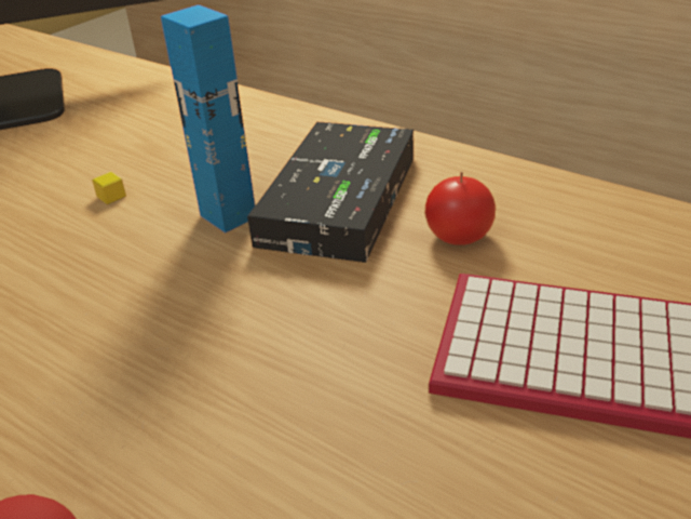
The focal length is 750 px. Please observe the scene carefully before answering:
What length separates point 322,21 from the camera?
1.199 meters

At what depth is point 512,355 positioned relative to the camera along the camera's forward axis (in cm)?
53.8

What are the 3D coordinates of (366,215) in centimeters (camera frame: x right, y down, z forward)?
(1.8, -3.8, 66.2)

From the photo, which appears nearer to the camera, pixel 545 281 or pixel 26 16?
pixel 545 281

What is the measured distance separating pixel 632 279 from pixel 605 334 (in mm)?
99

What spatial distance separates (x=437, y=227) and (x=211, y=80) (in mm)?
230

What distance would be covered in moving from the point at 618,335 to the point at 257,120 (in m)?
0.526

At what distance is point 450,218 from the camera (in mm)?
646

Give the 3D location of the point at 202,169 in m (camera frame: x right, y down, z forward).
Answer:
(-0.131, -0.083, 0.693)

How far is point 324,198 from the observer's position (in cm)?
69.0

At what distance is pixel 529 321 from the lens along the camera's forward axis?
56.6cm

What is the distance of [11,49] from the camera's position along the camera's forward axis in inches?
46.01

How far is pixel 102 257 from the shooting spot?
0.694m

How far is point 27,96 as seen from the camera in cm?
98.6

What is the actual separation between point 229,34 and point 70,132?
1.225 feet

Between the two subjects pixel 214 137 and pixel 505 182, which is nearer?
pixel 214 137

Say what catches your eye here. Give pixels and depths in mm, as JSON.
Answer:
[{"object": "block", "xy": [109, 187], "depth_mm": 763}, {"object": "box", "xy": [211, 114], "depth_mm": 648}]
